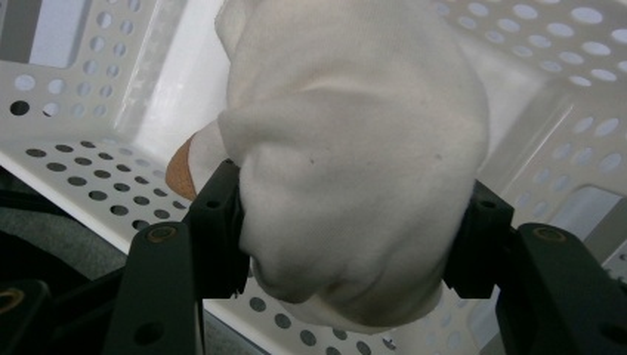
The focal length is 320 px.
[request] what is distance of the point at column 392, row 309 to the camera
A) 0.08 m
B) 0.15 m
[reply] A
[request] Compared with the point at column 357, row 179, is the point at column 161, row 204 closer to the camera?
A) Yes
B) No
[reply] B
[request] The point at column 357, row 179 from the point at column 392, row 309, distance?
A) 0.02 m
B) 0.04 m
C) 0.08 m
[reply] B
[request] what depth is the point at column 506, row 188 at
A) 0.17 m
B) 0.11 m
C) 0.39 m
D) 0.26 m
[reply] A
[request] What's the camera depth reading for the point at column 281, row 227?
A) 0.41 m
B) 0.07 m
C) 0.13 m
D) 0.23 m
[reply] B
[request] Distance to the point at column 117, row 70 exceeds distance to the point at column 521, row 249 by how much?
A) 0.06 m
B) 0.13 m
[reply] B
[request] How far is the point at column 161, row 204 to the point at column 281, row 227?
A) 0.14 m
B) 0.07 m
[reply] A
